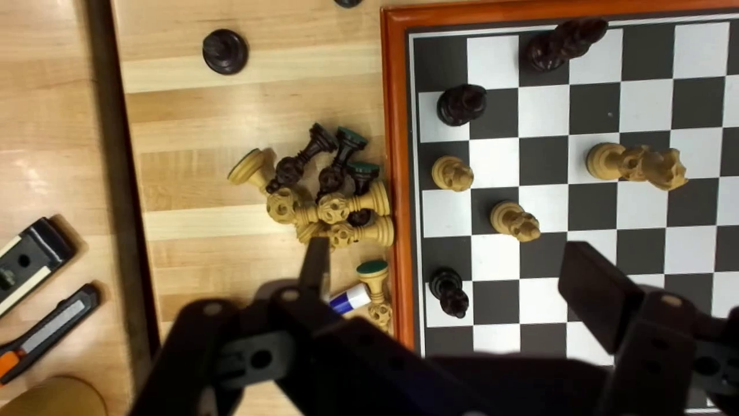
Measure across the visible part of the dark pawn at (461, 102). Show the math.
Physical span: about 2.5 cm
Endpoints: (456, 87), (468, 122)
Span in pixels = sqrt((468 - 456)^2 + (122 - 87)^2) = 37 px
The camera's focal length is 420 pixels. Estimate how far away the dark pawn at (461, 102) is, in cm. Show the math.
Depth = focal length * physical span / span in pixels = 420 * 2.5 / 37 = 28.4 cm
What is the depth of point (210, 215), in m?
0.379
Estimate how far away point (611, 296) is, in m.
0.128
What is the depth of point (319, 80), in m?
0.361
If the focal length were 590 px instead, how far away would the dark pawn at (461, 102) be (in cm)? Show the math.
Depth = focal length * physical span / span in pixels = 590 * 2.5 / 37 = 39.9 cm
